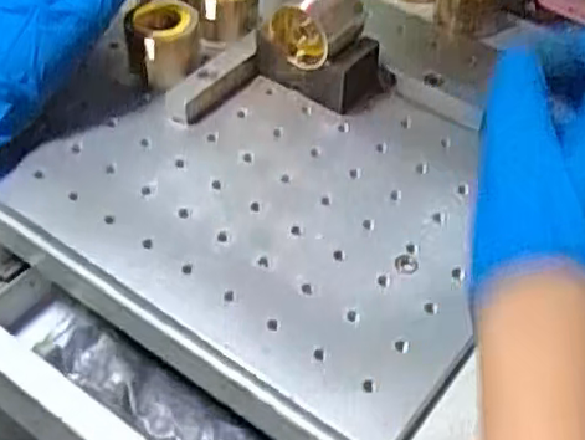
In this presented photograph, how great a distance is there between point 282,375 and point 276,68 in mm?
190

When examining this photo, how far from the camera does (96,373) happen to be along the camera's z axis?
0.433 m

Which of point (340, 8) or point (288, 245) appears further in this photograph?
point (340, 8)

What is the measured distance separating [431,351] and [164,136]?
18.3 cm

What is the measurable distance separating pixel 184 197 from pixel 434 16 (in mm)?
216

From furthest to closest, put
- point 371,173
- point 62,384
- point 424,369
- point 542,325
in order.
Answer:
point 371,173 > point 62,384 > point 424,369 > point 542,325

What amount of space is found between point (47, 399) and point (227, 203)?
12.3cm

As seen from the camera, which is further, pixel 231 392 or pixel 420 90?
pixel 420 90

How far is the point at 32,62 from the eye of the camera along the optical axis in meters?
0.409

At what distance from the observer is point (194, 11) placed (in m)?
0.467

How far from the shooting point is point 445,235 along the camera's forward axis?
40.9cm

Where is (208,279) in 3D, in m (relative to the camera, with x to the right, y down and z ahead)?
(-0.038, 0.027, 0.386)

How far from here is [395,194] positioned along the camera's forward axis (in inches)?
16.80

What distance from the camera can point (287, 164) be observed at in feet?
1.422

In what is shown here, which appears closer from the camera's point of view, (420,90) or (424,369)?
(424,369)

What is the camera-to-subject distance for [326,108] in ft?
1.504

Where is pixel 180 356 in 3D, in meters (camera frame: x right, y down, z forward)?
(-0.049, 0.060, 0.378)

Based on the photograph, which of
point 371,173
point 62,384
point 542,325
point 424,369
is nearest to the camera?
point 542,325

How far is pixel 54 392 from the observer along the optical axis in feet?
1.291

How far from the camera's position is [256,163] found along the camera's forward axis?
0.434 metres

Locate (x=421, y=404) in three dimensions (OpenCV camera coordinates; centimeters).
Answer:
(5.3, 7.5, 34.8)

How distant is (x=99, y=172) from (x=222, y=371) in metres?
0.129
